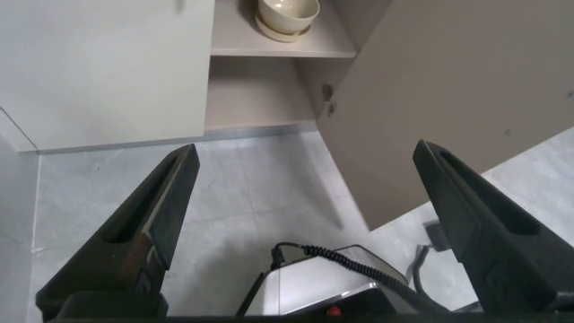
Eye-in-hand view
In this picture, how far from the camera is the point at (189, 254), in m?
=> 0.801 meters
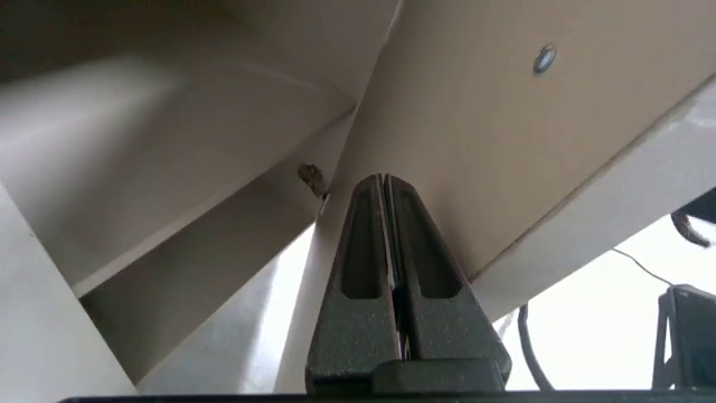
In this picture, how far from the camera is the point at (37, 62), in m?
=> 0.378 meters
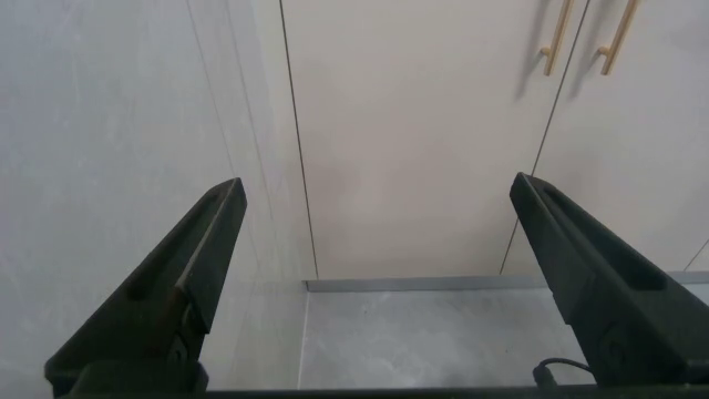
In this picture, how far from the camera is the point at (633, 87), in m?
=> 0.549 meters
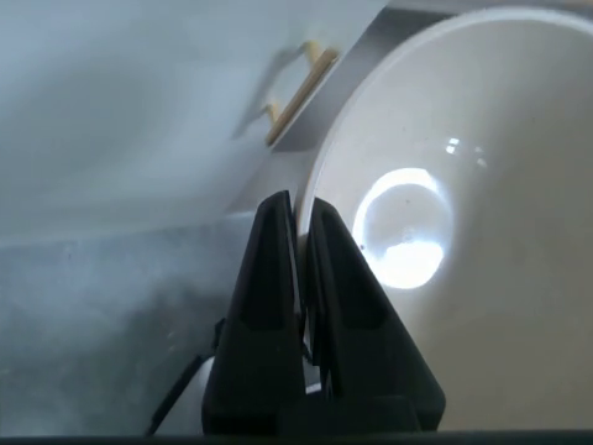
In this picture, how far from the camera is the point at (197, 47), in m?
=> 0.264 meters
